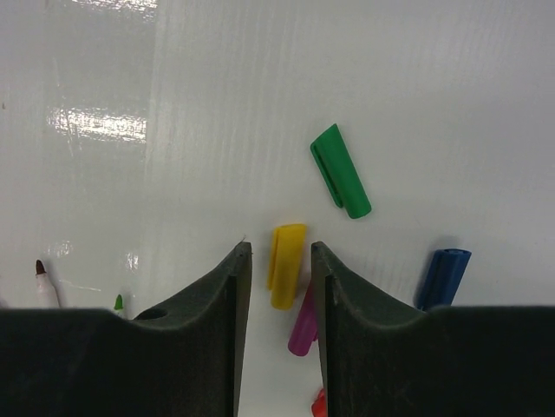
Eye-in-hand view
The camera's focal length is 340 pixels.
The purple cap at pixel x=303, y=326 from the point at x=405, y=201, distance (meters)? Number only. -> 0.077
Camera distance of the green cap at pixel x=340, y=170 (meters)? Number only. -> 0.147
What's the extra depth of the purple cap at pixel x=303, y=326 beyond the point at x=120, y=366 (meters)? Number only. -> 0.127
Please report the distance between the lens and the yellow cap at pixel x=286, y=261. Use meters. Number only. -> 0.159
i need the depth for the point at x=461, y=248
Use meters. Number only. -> 0.163
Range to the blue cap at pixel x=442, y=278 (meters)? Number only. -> 0.158
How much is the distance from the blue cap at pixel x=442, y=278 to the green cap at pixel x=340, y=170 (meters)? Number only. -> 0.071
